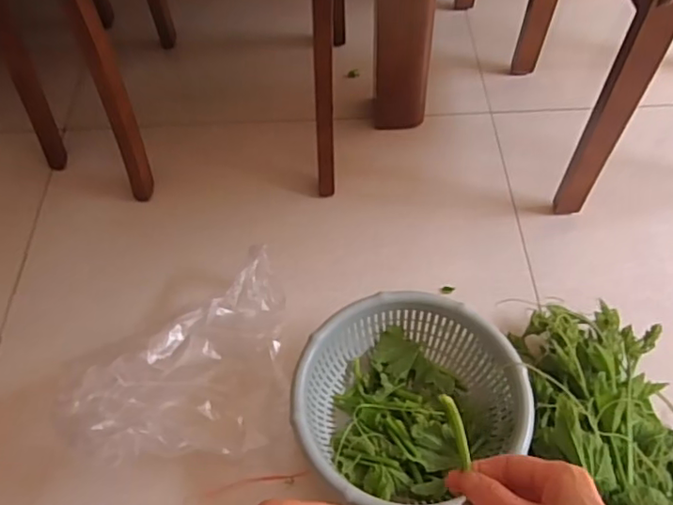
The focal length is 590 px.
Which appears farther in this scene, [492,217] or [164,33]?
[164,33]

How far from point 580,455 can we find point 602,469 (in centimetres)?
3.7

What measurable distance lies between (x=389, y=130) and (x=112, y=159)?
51.9 centimetres

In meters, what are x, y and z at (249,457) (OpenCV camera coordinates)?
(-0.114, 0.270, 0.763)

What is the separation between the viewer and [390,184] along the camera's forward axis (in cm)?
102.9

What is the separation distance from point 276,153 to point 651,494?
0.807 metres

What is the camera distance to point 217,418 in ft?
2.384

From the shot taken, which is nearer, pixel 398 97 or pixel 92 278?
pixel 92 278

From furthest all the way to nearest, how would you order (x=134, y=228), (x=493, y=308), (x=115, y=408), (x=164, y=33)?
(x=164, y=33) > (x=134, y=228) > (x=493, y=308) > (x=115, y=408)

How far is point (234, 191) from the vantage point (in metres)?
1.039

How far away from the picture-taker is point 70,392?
0.727 m

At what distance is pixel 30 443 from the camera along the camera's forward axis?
80.5 centimetres

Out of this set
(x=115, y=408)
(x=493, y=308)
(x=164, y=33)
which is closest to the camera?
(x=115, y=408)

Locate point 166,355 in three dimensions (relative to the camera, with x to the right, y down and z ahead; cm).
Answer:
(-21.4, 13.1, 74.0)

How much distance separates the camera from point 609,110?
82.5cm

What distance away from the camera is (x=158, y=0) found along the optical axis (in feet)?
4.016

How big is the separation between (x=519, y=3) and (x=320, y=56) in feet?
2.121

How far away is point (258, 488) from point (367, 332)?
0.820ft

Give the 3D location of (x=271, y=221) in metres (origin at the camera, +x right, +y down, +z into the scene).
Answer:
(-0.110, -0.051, 0.996)

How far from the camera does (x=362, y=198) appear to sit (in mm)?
1013

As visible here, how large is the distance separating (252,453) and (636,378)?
531 mm

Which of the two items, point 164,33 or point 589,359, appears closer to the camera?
point 589,359

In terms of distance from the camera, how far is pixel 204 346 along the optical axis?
762 mm
